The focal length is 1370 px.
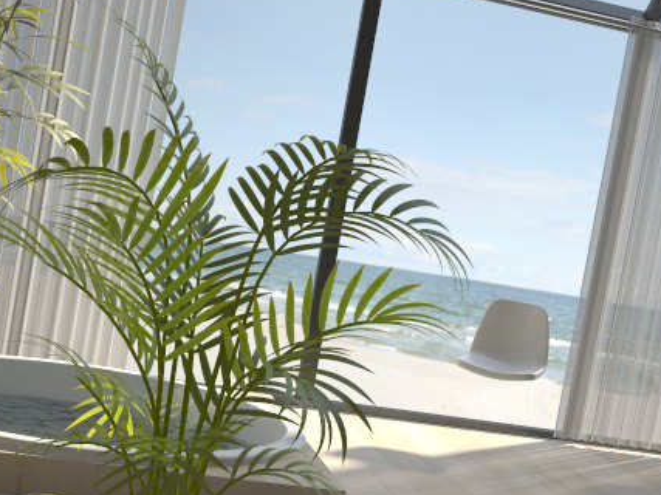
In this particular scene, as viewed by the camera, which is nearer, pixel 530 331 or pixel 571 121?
pixel 530 331

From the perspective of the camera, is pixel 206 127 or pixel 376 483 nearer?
pixel 376 483

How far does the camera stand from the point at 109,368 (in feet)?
18.6

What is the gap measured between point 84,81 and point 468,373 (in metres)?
11.4

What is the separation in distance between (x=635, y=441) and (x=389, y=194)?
4.28m

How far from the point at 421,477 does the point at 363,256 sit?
11.6 metres

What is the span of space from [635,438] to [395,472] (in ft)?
6.15

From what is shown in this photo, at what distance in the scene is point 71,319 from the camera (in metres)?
6.12

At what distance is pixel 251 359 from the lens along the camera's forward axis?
2.66 m

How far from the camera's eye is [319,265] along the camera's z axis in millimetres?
6437

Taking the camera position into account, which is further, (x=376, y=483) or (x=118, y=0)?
(x=118, y=0)

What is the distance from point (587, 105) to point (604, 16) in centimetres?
1045

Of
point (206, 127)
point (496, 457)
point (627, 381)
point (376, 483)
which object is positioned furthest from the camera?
point (206, 127)

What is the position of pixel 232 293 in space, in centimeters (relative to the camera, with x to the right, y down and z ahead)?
(-20, 9, 281)

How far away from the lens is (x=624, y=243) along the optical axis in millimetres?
6580

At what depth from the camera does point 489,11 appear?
54.9 ft

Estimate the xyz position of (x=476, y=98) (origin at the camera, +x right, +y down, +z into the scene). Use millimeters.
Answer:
(1787, -1830, 16775)

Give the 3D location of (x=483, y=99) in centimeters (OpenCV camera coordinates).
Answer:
(188, -181, 1678)

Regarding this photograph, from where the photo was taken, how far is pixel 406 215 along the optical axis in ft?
55.3

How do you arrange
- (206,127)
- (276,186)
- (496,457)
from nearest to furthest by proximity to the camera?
1. (276,186)
2. (496,457)
3. (206,127)

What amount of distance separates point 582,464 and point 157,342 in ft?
13.0

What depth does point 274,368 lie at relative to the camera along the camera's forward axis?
8.17 feet

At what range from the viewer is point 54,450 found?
163 inches
